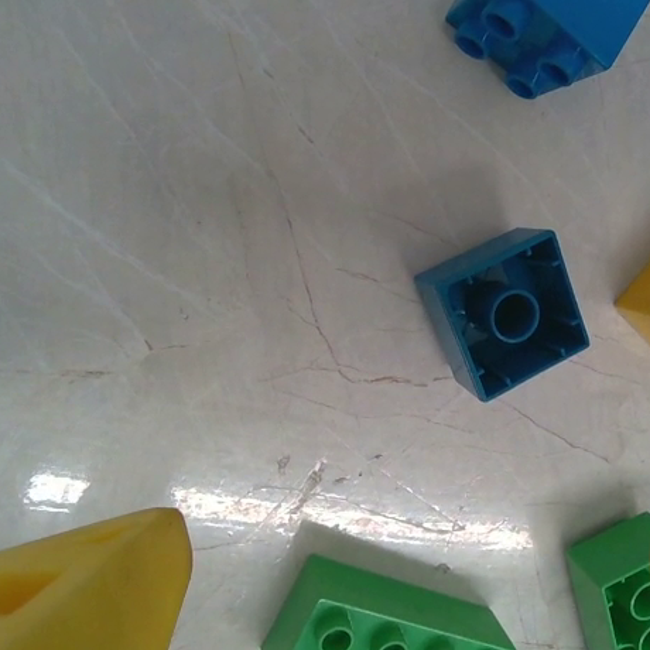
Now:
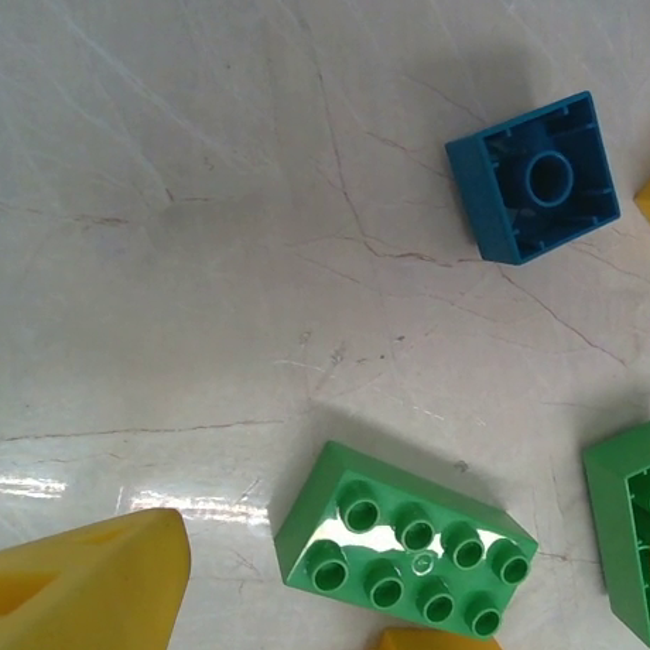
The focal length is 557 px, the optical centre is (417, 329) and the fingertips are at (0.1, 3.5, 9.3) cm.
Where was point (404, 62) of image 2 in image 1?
[373, 199]
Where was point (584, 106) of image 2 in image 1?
[548, 246]
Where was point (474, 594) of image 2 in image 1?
out of view
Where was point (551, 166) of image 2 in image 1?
[516, 304]
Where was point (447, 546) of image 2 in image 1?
out of view
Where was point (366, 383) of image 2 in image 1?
[345, 500]
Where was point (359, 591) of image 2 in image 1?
out of view
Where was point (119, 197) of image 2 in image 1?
[101, 351]
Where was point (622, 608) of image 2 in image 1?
out of view
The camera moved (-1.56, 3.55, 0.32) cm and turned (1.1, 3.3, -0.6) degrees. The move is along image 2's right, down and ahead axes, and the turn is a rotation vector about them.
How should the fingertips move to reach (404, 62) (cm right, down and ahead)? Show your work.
Same point in image 1: (373, 199)
Lens distortion: small
Without the rotation = (373, 199) rotated by (-1.1, -3.3, 0.6) degrees = (342, 209)
Parallax in y = 209 − 62 = 147 px
Pixels from centre = 209 − 329 = -120 px
Depth = (focal length × move down − pixels from centre × move ahead) / parallax = (557 × 3.55 − (-120) × 0.32) / 147 = (1977.35 − (-38.4)) / 147 = 2015.75 / 147 = 13.7 cm
Right of the camera = (x − centre x) × depth / focal length = (404 − 417) × 13.7 / 557 = -0.3 cm
Down from the camera = (y − centre y) × depth / focal length = (62 − 329) × 13.7 / 557 = -6.6 cm
From the fingertips = (right, down, depth) − fingertips = (-0.3, -6.6, 13.7) − (0.1, 3.5, 9.3) = (-0.4, -10.1, 4.4) cm
Is that point where the fingertips would close? no
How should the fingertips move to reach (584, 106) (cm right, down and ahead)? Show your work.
Same point in image 1: (548, 246)
Lens distortion: small
Without the rotation = (548, 246) rotated by (-1.1, -3.3, 0.6) degrees = (515, 259)
Parallax in y = 259 − 106 = 153 px
Pixels from centre = 259 − 329 = -70 px
Depth = (focal length × move down − pixels from centre × move ahead) / parallax = (557 × 3.55 − (-70) × 0.32) / 153 = (1977.35 − (-22.4)) / 153 = 1999.75 / 153 = 13.1 cm
Right of the camera = (x − centre x) × depth / focal length = (584 − 417) × 13.1 / 557 = 3.9 cm
Down from the camera = (y − centre y) × depth / focal length = (106 − 329) × 13.1 / 557 = -5.2 cm
From the fingertips = (right, down, depth) − fingertips = (3.9, -5.2, 13.1) − (0.1, 3.5, 9.3) = (3.8, -8.7, 3.8) cm
Is that point where the fingertips would close? no
